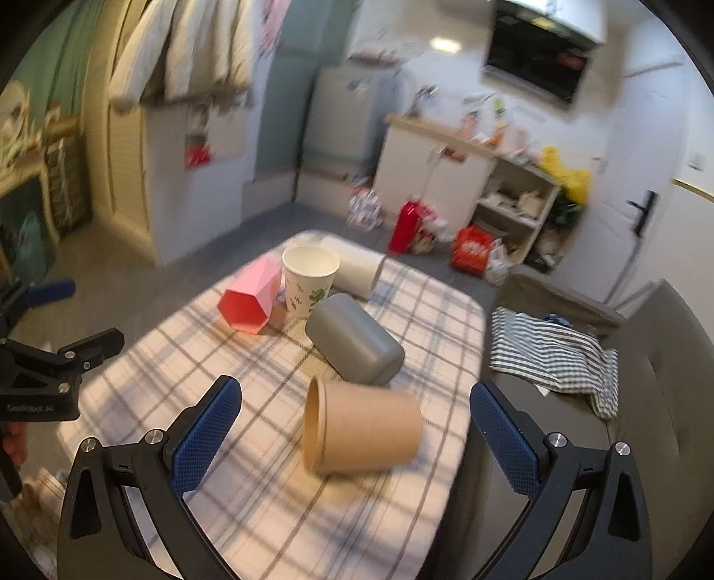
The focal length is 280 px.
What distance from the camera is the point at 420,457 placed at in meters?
0.246

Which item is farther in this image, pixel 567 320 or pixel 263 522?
pixel 567 320

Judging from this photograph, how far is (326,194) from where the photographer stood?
1.879 metres

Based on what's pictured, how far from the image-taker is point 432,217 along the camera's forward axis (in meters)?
1.510

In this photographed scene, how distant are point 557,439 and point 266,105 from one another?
5.842ft

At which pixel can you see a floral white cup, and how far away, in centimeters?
[310,281], 31.8 centimeters

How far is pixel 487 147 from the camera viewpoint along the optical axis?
1387mm

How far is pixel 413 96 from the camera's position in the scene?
166.2cm

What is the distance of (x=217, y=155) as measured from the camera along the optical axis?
1.111 m

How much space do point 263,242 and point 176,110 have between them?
87.3cm

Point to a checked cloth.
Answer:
(553, 353)

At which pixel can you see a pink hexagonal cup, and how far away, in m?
(250, 297), 0.293 m

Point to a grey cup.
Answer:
(354, 339)

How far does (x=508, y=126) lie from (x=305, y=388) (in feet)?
6.355

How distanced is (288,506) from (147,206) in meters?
1.293

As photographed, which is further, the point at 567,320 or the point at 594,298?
the point at 594,298

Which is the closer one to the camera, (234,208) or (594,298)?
(594,298)

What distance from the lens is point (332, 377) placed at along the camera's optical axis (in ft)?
1.003

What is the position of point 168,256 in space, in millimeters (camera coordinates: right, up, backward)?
(-929, 211, -1112)

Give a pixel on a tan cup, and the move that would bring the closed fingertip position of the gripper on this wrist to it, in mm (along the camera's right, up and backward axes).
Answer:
[361,428], offset (2, -58, -57)

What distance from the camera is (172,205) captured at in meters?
1.002

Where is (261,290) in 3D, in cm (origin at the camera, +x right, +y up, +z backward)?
(-11.2, 1.0, -30.7)
